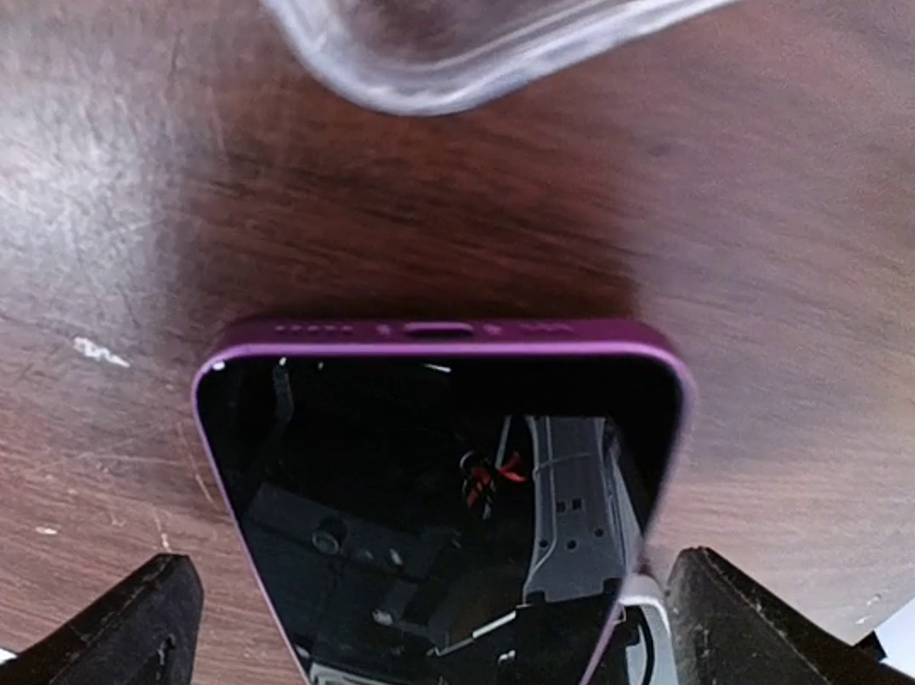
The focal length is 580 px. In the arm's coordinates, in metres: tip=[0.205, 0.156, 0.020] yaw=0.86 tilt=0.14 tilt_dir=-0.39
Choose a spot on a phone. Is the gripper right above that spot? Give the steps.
Phone: at (443, 486)
Where the gripper would land: (432, 592)
Error right in the picture ≈ 0.002 m
Error up in the picture ≈ 0.027 m
Picture right, in the arm's axes = (cos(yaw), sin(yaw)) = (cos(0.86), sin(0.86)) = (0.652, 0.758)
Picture up, in the arm's axes = (-sin(yaw), cos(yaw)) = (-0.758, 0.652)
Move = error right × picture right + error up × picture up = 0.002 × (0.652, 0.758) + 0.027 × (-0.758, 0.652) = (-0.019, 0.019) m
New position = tip + move = (0.205, 0.156) + (-0.019, 0.019) = (0.186, 0.175) m
Distance to move = √((-0.019)² + 0.019²) = 0.027 m
Lined up (within 0.02 m)? 0.027 ≥ 0.02, so no
